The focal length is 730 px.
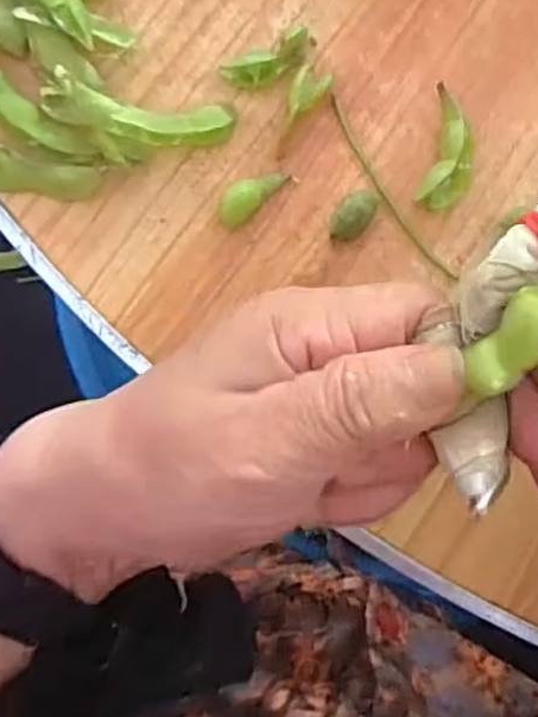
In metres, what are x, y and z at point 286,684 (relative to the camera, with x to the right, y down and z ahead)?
(0.010, 0.118, 0.301)

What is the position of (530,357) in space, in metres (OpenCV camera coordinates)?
(0.060, 0.000, 0.163)

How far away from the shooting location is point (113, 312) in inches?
10.74

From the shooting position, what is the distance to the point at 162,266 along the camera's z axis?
0.271 metres

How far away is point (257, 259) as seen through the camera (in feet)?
0.879

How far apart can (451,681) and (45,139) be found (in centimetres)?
25.0

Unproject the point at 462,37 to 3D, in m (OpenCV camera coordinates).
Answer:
(0.074, -0.124, 0.260)

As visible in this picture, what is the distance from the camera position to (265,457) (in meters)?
0.175

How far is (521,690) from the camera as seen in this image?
0.294 m

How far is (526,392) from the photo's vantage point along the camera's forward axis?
17.9 centimetres

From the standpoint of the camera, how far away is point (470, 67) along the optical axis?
10.25 inches

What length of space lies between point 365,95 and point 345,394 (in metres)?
0.143

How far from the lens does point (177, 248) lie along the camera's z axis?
10.65 inches

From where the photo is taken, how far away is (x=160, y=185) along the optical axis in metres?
0.270

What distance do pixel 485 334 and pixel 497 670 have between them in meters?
0.188
